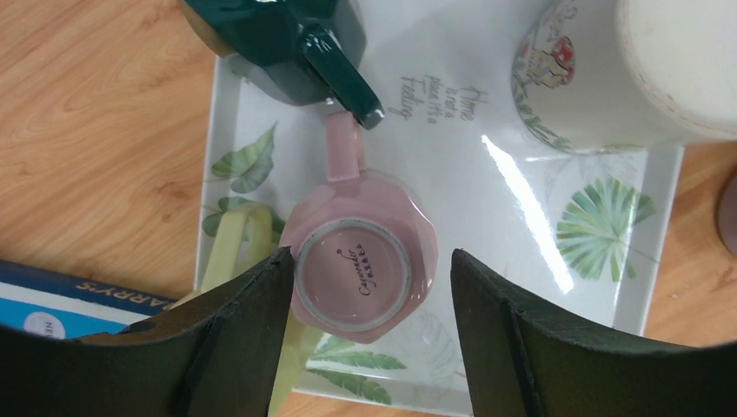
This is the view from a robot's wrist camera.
After mirroring the image left-to-right, which would appear higher, the pink mug seen at (359, 232) or the handle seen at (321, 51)? The handle.
Which of the dark green mug seen at (295, 38) or the pink mug seen at (359, 232) would a wiper moving upward from the image's bottom border reach sooner? The pink mug.
The leaf-print tray seen at (556, 215) would fall on which page of a book spread, left or right, if the image is printed mirrored? Left.
